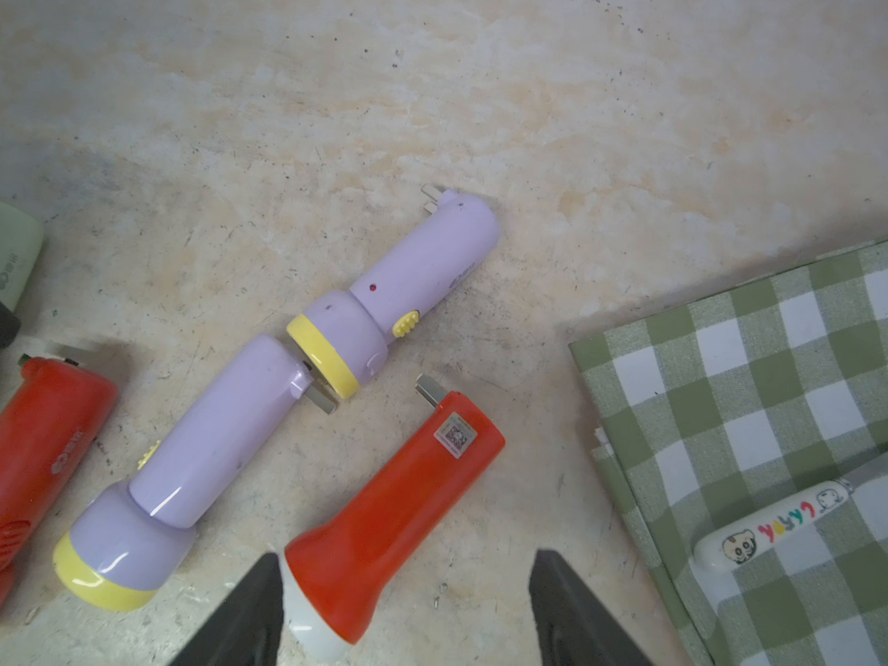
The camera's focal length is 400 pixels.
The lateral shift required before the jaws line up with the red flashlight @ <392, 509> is 1.0 centimeters to the left.
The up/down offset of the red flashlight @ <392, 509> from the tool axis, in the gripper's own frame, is 5.3 centimeters down.
